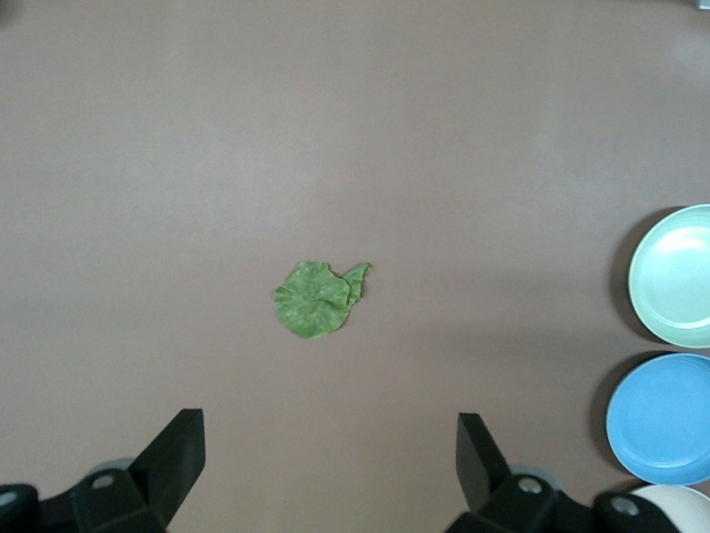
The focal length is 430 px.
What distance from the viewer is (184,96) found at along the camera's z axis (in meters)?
0.600

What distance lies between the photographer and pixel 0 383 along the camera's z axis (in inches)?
25.82

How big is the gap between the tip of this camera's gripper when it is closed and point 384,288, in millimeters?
462

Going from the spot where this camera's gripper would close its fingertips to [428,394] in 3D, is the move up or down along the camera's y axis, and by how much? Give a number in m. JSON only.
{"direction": "down", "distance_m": 0.121}

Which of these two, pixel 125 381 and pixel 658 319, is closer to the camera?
pixel 658 319

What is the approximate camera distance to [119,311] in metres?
0.638

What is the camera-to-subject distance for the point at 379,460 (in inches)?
25.67

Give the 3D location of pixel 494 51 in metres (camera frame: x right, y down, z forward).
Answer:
(0.185, -0.299, 0.582)

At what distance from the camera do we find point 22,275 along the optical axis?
0.636 meters

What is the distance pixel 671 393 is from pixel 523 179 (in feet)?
1.244

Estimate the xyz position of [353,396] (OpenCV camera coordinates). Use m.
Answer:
(-0.008, 0.188, 0.642)

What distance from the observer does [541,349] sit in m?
0.626

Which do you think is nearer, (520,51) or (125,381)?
(520,51)

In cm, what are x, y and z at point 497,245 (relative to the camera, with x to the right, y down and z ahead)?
(19.8, -3.6, 61.1)

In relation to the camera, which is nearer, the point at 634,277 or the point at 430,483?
the point at 634,277

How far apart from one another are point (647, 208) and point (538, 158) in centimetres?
17.0

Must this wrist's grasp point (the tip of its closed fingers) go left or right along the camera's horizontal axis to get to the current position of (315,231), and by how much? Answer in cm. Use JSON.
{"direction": "left", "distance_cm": 5.1}

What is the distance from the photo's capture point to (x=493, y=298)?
0.619m

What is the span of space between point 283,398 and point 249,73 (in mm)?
469

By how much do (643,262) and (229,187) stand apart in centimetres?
59.4

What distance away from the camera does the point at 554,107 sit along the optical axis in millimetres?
588

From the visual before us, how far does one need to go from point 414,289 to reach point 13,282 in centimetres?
59.6

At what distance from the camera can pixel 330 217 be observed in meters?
0.613

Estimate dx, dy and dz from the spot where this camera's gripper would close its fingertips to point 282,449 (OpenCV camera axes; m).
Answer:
(-0.106, 0.210, 0.491)

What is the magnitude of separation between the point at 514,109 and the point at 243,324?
49.1 centimetres
